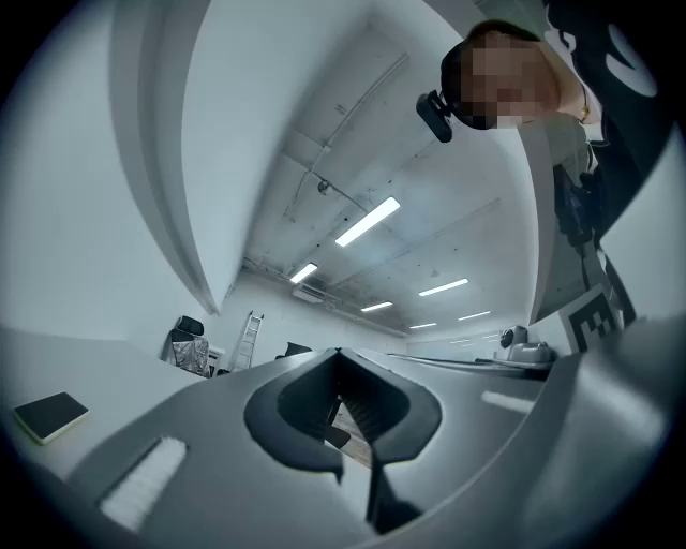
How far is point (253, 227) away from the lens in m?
3.19

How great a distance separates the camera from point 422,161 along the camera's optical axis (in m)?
1.88

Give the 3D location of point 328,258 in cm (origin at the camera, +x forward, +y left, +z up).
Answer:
(414.0, 29.9, 33.5)

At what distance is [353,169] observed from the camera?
2.12 metres

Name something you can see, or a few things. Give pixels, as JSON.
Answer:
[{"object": "phone", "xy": [49, 415]}]

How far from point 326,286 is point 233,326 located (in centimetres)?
323.4

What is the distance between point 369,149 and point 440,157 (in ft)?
3.30

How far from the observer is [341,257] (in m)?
4.07

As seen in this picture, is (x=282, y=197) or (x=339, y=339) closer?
(x=282, y=197)

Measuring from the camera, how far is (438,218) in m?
2.65

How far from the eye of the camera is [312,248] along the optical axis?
12.437 ft

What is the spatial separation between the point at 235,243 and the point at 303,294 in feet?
11.07

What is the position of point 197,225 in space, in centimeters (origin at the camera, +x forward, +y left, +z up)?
(78.7, 87.5, 28.5)

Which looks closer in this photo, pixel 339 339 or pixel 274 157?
pixel 274 157

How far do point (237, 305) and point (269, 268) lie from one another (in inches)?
60.79

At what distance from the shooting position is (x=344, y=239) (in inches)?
104.76

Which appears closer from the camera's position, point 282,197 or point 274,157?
point 274,157

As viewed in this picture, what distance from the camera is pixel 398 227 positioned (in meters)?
3.03
